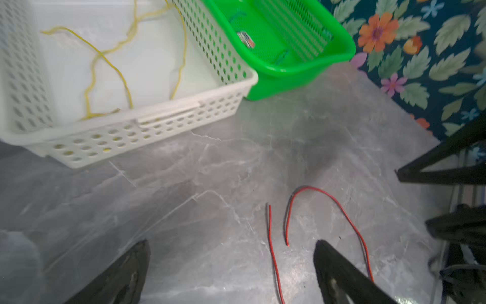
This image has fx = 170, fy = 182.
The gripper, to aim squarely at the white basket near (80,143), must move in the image up.
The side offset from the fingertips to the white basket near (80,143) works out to 15.9 cm to the left.
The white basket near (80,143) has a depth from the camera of 17.4 cm.
